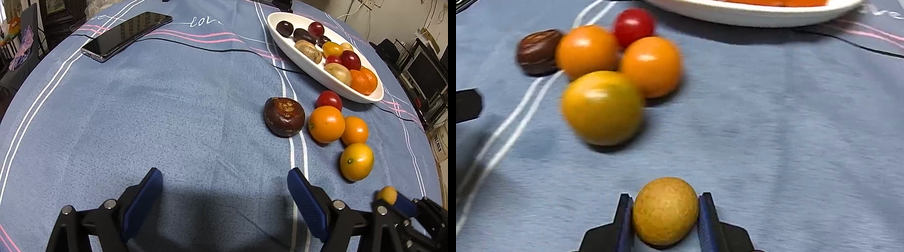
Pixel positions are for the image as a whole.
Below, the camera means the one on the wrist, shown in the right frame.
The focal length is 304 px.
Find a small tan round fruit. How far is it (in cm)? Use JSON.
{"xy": [665, 211], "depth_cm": 10.5}
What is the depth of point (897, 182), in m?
0.13
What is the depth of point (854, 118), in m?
0.15
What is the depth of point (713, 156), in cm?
14.9
